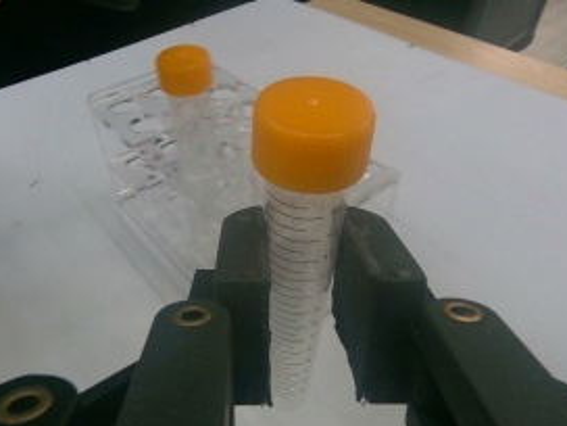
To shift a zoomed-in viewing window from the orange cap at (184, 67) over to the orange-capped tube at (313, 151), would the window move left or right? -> right
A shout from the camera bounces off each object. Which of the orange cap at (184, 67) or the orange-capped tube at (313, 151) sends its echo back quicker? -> the orange-capped tube
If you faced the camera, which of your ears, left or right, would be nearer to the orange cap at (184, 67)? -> right
